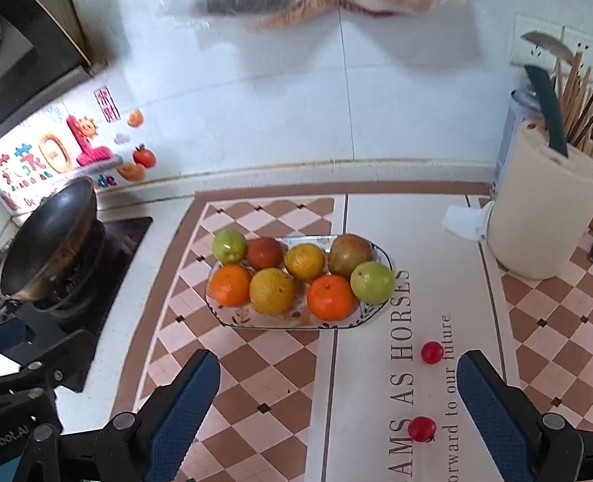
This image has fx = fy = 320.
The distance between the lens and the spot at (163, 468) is 66mm.
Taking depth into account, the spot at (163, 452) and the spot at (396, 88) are 540mm apart.
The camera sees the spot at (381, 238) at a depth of 517mm.
